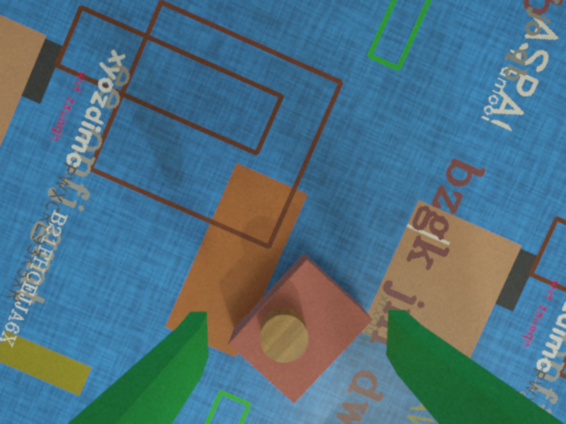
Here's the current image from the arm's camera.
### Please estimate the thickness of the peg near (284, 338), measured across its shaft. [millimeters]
27 mm

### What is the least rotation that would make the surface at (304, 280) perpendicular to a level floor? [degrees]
90°

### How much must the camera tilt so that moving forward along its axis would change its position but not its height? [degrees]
88°

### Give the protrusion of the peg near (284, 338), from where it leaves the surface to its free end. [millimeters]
14 mm

